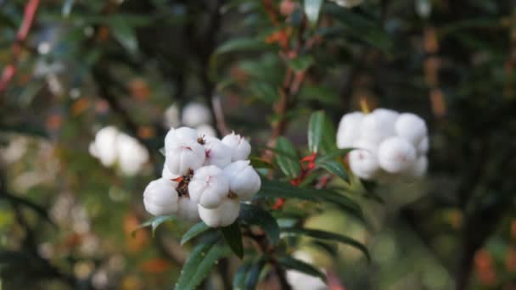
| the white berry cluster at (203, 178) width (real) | 2.5 centimeters |
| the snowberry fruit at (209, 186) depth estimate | 20.1 centimeters |
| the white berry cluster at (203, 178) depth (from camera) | 20.3 centimeters |
